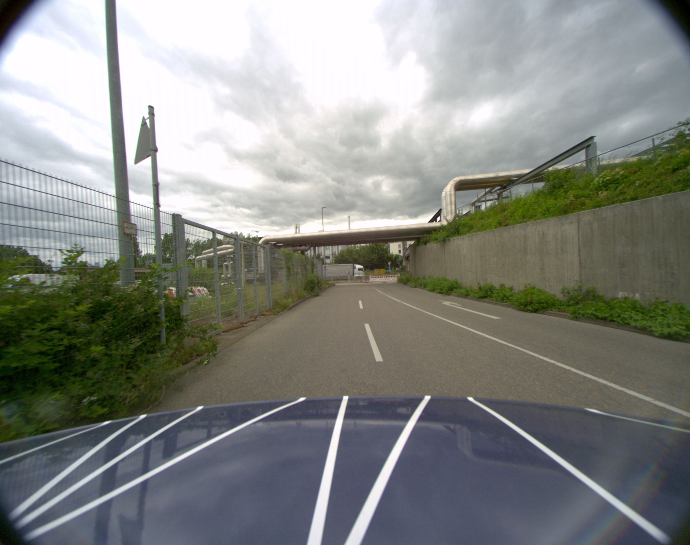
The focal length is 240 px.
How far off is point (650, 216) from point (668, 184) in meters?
2.40

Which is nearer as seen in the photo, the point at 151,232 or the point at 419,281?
the point at 151,232

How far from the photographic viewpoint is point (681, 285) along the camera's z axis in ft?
19.2

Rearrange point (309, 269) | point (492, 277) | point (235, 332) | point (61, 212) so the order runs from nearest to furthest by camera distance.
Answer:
1. point (61, 212)
2. point (235, 332)
3. point (492, 277)
4. point (309, 269)

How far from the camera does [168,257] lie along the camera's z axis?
443 cm

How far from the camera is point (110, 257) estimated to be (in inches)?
146

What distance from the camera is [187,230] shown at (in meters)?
4.96

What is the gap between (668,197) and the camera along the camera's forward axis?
6.83 m

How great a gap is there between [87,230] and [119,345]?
1.52 metres

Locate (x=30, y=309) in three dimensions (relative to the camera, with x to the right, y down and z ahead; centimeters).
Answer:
(-312, 34, 239)

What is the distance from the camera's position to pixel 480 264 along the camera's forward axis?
13.6m

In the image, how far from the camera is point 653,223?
20.6 feet

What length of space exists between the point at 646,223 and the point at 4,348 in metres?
12.0

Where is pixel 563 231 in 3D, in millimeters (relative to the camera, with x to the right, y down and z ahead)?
(7754, -1549, 8630)

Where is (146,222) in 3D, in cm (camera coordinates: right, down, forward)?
(-322, -86, 391)

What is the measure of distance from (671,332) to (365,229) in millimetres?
20051

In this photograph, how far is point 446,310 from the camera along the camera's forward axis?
32.5 feet

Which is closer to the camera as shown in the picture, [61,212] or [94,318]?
[61,212]

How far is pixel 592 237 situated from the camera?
7730mm

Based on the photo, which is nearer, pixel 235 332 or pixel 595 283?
pixel 235 332

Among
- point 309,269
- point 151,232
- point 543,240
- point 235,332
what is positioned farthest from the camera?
point 309,269

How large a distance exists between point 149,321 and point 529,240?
12.6m

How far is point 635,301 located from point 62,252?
472 inches
